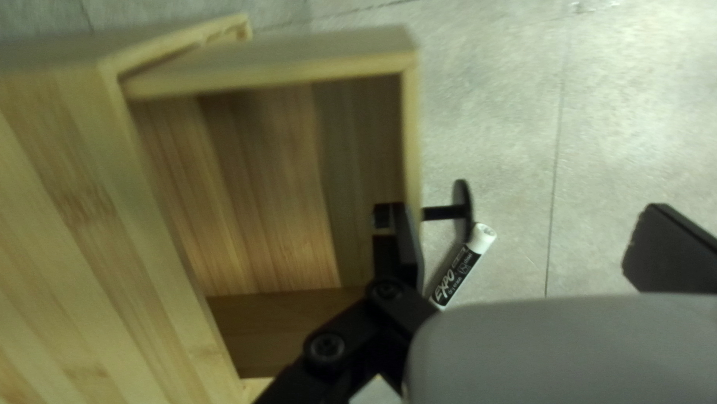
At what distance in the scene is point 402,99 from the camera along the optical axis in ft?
0.425

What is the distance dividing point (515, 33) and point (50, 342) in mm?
306

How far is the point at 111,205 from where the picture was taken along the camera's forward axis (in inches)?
5.60

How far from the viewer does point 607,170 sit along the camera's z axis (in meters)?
0.304

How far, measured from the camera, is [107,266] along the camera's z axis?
0.157 metres

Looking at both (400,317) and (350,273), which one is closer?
(400,317)

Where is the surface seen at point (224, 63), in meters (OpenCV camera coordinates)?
(-0.047, -0.049, 0.140)

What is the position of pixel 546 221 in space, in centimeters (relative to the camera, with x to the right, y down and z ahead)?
(15.5, 1.5, 33.0)

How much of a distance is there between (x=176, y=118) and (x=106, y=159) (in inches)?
2.77

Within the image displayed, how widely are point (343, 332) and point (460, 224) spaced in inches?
4.12

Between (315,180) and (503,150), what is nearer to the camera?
(315,180)

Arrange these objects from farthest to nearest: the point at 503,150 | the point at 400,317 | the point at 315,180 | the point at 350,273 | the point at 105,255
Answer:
the point at 503,150 > the point at 350,273 > the point at 315,180 > the point at 105,255 > the point at 400,317

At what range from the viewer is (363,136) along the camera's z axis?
7.90 inches

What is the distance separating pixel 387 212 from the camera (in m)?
0.180

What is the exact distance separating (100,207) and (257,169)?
82 mm

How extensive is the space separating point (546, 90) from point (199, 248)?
0.250 m

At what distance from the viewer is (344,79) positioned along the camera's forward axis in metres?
0.189

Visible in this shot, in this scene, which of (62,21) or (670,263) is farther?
(62,21)

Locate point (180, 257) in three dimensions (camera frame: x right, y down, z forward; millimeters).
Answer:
(-69, 21, 156)

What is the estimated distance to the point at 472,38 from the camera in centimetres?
26.0

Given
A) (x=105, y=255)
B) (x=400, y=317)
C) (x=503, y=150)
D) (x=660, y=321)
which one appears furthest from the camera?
(x=503, y=150)

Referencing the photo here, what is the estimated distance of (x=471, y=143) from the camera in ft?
0.976
